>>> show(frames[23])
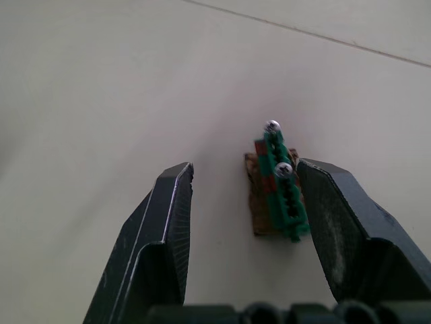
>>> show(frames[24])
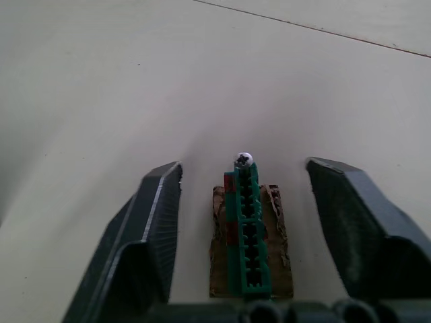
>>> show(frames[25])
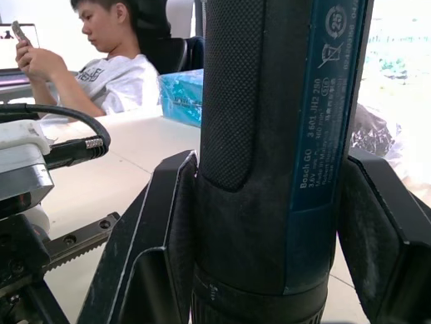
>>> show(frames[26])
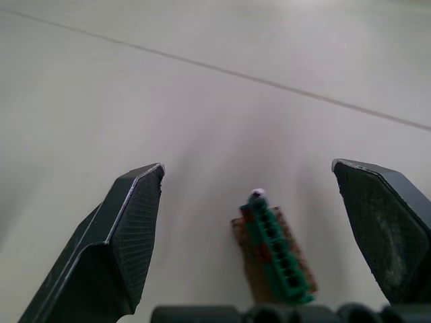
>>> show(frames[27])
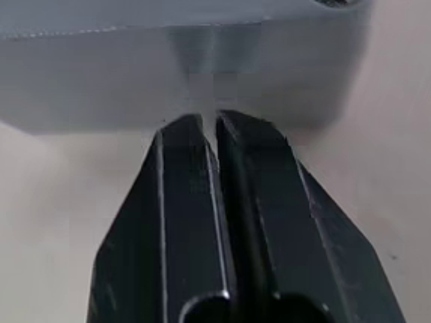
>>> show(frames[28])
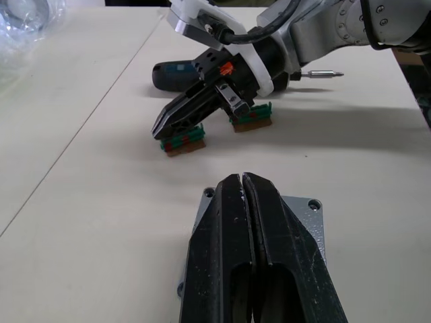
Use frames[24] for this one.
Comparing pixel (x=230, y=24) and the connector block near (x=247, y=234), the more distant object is pixel (x=230, y=24).
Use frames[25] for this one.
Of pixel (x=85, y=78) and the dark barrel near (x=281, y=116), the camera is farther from pixel (x=85, y=78).
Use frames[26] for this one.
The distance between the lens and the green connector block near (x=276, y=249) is 0.098 m.
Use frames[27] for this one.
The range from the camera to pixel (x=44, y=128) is 0.120 m.
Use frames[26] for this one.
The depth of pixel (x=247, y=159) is 0.143 m.
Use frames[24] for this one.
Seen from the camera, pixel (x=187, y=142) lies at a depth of 0.120 m.
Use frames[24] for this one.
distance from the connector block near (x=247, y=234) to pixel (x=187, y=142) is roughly 0.053 m
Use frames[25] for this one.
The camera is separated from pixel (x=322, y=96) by 0.063 m.
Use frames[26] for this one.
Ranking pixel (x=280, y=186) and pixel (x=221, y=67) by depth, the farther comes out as pixel (x=221, y=67).
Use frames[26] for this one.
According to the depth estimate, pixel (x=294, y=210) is 0.118 m from the camera.
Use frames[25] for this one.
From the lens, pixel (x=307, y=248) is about 0.074 m away.
